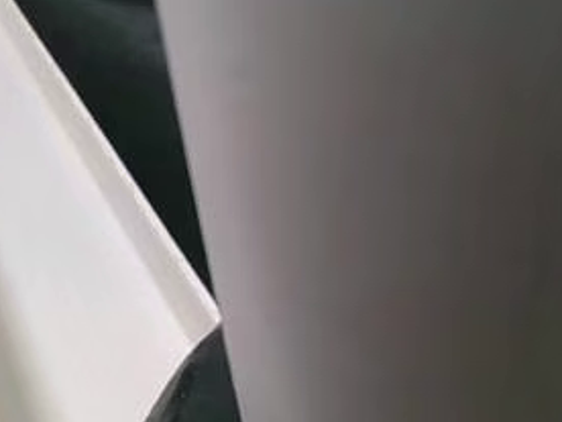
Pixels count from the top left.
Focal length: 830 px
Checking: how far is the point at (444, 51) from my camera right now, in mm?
Approximately 44 millimeters
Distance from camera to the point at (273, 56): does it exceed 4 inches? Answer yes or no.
No
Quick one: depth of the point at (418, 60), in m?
Approximately 0.045 meters
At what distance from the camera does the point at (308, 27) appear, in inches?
Approximately 1.9 inches
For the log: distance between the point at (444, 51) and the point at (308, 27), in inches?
Approximately 0.3 inches
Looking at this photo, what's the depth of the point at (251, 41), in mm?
Approximately 50 millimeters
